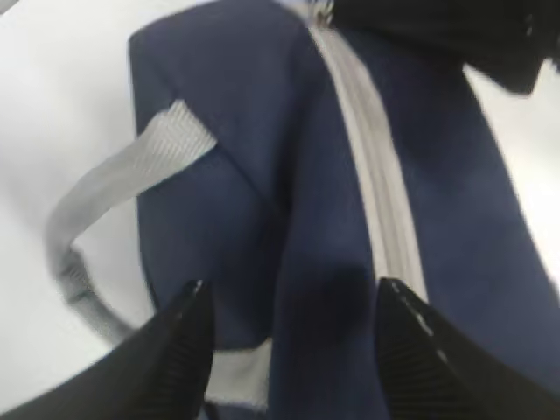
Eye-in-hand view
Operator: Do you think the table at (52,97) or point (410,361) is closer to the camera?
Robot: point (410,361)
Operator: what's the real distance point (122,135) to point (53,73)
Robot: 0.080m
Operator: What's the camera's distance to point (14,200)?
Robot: 0.343m
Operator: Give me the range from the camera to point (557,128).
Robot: 0.418m
